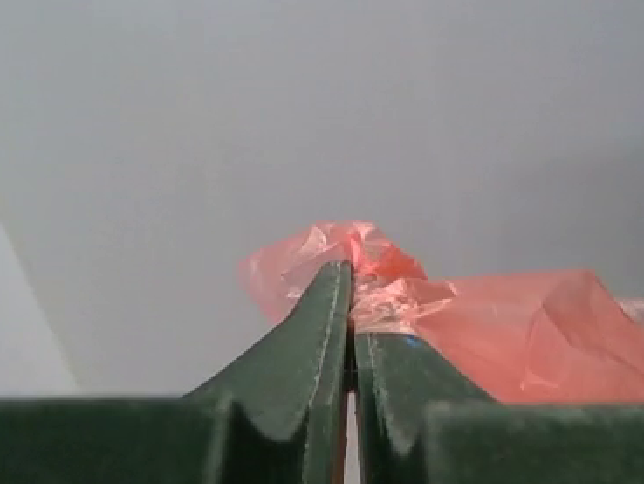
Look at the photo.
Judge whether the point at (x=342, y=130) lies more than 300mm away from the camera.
yep

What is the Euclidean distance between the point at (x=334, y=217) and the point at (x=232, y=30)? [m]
0.179m

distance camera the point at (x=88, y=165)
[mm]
598mm

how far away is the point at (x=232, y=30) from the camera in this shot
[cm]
54.4cm

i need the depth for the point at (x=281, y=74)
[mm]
556mm

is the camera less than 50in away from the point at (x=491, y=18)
yep

